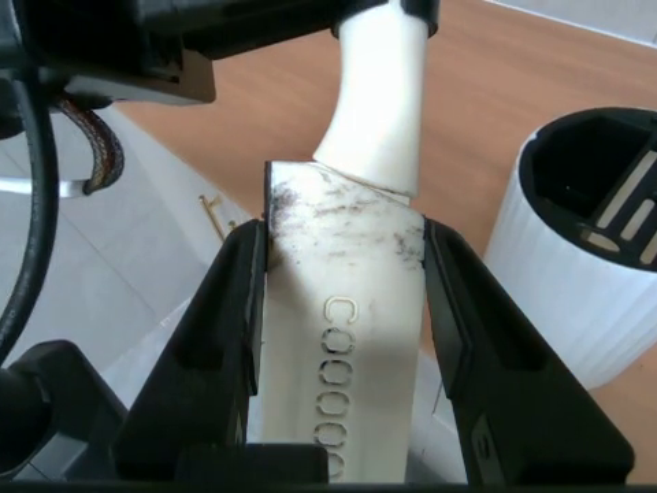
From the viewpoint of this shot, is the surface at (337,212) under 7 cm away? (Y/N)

N

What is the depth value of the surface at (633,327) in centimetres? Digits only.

29.0

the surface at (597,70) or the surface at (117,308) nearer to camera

surface at (597,70)

